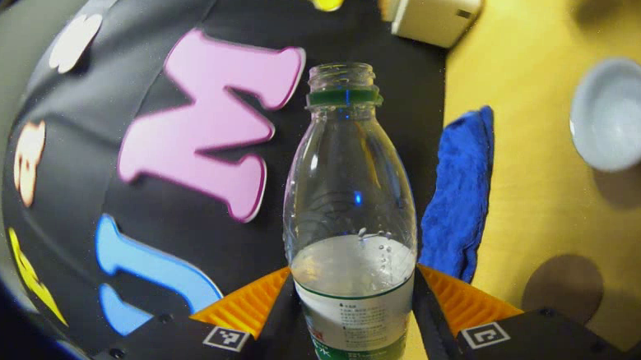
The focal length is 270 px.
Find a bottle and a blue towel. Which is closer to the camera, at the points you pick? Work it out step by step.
Bottle: at (348, 195), depth ≈ 9.0 cm
Blue towel: at (454, 217), depth ≈ 34.3 cm
Comparison: 9.0 < 34.3
Closer: bottle
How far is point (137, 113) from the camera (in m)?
0.377
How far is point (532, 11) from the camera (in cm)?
25.0
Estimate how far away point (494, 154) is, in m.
0.314
